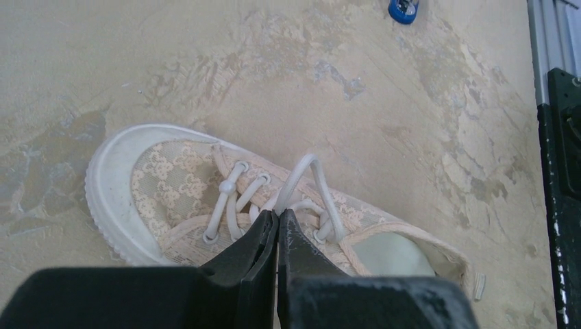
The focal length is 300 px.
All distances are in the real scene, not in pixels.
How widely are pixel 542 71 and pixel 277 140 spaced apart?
416 mm

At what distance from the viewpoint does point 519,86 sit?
0.39 m

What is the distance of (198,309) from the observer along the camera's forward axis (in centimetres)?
3.5

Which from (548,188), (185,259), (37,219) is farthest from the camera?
(548,188)

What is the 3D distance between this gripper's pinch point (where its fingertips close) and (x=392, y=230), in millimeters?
72

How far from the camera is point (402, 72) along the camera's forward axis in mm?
337

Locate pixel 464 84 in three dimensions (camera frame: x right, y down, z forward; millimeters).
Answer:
(209, -102, 360)

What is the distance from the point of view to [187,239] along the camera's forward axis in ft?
0.53

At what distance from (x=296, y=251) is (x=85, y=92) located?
9.07 inches

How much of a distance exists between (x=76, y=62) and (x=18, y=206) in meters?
0.12

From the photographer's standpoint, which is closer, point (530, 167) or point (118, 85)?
point (118, 85)

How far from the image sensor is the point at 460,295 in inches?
1.26

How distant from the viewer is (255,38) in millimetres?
296

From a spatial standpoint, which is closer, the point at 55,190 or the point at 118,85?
the point at 55,190

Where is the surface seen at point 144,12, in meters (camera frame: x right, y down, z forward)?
(-0.140, -0.144, 0.271)

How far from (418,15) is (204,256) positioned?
1.315 ft

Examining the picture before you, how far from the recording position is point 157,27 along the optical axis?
269mm

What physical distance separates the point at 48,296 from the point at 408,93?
1.135 feet

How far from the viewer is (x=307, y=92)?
28.7 centimetres

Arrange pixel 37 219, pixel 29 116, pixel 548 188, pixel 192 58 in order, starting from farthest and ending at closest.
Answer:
1. pixel 548 188
2. pixel 192 58
3. pixel 29 116
4. pixel 37 219

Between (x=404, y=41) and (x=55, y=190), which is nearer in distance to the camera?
(x=55, y=190)

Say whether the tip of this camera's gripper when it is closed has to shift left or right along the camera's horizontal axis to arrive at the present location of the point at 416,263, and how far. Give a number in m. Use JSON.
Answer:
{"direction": "right", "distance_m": 0.082}

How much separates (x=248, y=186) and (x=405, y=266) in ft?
0.35

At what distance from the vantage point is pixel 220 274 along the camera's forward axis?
70mm

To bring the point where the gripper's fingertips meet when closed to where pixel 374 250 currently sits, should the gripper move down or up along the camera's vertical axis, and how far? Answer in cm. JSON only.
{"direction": "down", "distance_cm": 2.5}

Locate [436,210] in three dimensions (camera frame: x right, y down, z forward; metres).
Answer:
(0.133, 0.040, 0.277)

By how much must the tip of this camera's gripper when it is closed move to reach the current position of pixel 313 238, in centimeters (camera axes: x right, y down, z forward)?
(1.8, 1.5, 1.7)
